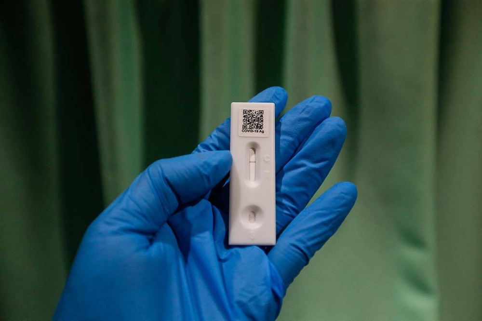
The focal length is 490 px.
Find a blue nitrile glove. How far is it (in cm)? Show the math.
Position in the image: (192, 232)
Endpoints: (57, 318), (343, 140)
Size in pixels = sqrt((343 - 57)**2 + (318 - 140)**2) = 337 px
Real size ~ 16.2 cm
Distance = focal length * real size / size in pixels = 490 * 16.2 / 337 = 23.6 cm
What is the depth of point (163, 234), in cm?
23.9
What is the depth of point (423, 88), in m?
0.306
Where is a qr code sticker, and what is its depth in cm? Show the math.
Position in the image: (253, 123)
Endpoints: (240, 111), (266, 135)
Size in pixels = sqrt((266 - 240)**2 + (135 - 111)**2) = 35 px
Real size ~ 1.8 cm
Distance = focal length * real size / size in pixels = 490 * 1.8 / 35 = 25.2 cm
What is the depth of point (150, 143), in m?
0.319
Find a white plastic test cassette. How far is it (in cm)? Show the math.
Position in the image: (252, 174)
Endpoints: (252, 102), (252, 243)
Size in pixels = 243 - 102 = 141 px
Real size ~ 7.0 cm
Distance = focal length * real size / size in pixels = 490 * 7.0 / 141 = 24.3 cm
